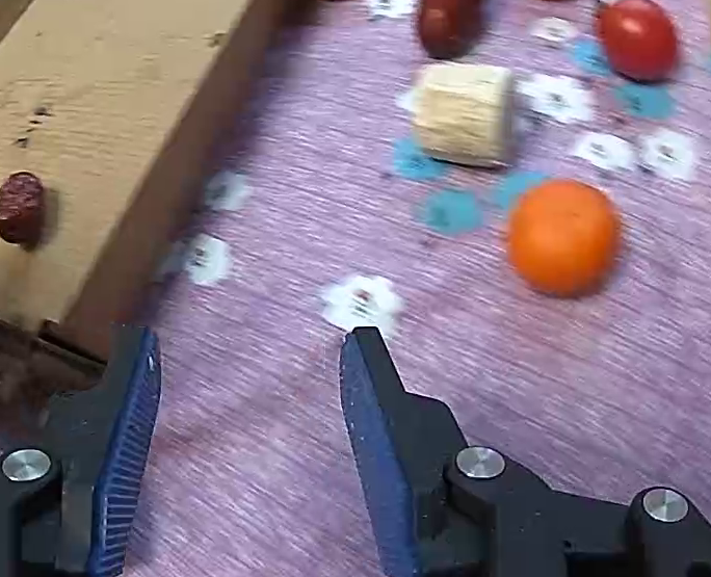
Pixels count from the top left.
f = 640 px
Along the camera's viewing axis, how much farther is point [286, 303] than point [614, 484]?
1. 4.6 centimetres
2. 6.4 centimetres
1.
Taking point [232, 506] as the closer one, how much farther is point [169, 320]?
1. 2.1 centimetres
2. 3.3 centimetres
2.
What depth does the camera see point [315, 11] at?
1. 5.7 centimetres
2. 12.4 centimetres
3. 27.0 centimetres
3.
Depth of point [257, 141] from the viewer?
1. 24.0 centimetres
2. 36.0 centimetres
1.
Can you tell how far point [51, 292] is from the camera?
1. 12.2 centimetres
2. 41.4 centimetres
3. 22.5 centimetres
4. 76.2 centimetres
3.
What is the Euclidean distance between point [614, 484] and point [169, 320]?
1. 22.2 centimetres
2. 14.9 centimetres
3. 33.1 centimetres
2.
How far is it from point [257, 141] over to point [286, 303]?
1. 7.3 centimetres
2. 1.8 centimetres
3. 2.9 centimetres
4. 4.6 centimetres
1.
